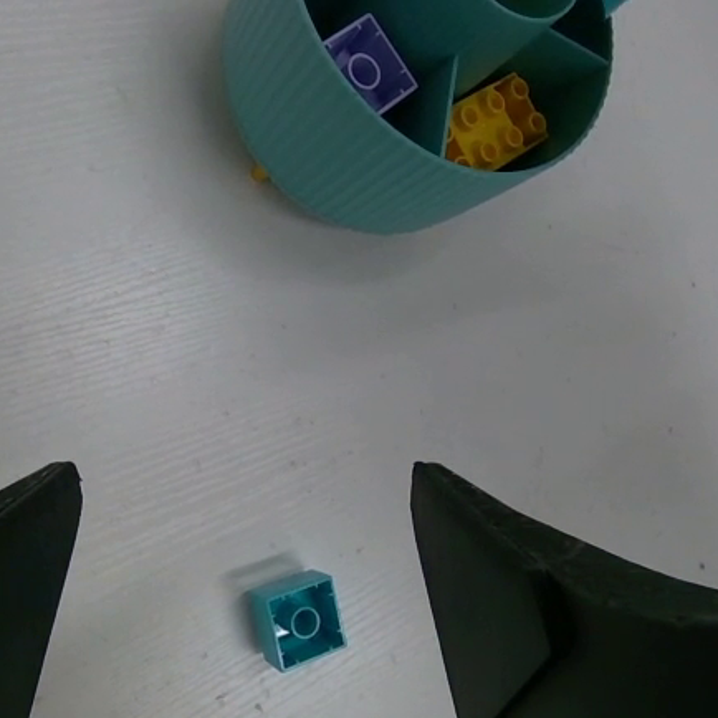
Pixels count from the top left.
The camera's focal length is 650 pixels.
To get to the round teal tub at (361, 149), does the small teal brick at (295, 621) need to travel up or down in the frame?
Up.

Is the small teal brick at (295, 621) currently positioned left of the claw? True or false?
False.

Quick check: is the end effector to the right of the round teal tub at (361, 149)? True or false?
False.

